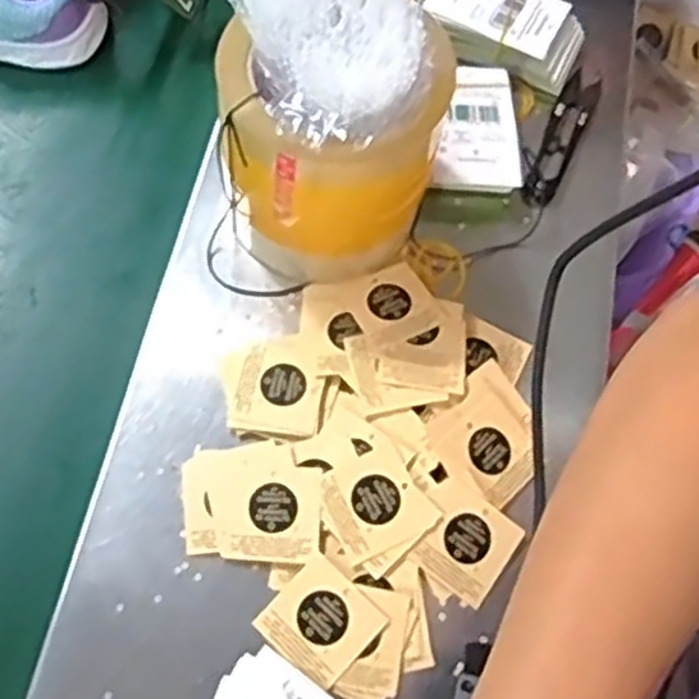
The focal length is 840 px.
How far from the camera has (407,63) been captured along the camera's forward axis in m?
0.345

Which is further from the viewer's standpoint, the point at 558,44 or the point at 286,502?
the point at 558,44

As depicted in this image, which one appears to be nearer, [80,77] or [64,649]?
[64,649]

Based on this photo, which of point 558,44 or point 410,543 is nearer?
point 410,543

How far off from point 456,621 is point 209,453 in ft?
0.458

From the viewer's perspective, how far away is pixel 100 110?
20.05 inches

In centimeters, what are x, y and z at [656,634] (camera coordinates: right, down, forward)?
(9.6, 9.0, 27.9)

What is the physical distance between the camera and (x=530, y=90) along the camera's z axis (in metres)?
0.515

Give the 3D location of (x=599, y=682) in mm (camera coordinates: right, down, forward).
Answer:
(78, 105, 278)

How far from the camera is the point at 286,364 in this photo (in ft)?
1.409

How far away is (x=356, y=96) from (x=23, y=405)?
0.792 ft

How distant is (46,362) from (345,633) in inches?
8.28

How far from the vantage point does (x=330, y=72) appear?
1.129 ft

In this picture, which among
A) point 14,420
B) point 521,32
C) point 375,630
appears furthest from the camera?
point 521,32

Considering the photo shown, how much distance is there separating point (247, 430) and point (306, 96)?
6.47 inches

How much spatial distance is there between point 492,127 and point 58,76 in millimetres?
271

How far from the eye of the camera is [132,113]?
0.512m

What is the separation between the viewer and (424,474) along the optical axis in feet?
1.349

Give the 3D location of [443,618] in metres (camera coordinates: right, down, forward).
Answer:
(0.043, 0.124, 0.400)

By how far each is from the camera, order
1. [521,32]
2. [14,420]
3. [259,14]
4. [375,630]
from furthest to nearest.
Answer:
[521,32] → [14,420] → [375,630] → [259,14]

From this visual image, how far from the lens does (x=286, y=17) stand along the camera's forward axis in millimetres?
342

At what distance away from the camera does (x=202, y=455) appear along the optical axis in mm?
409

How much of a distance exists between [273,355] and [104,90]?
0.721ft
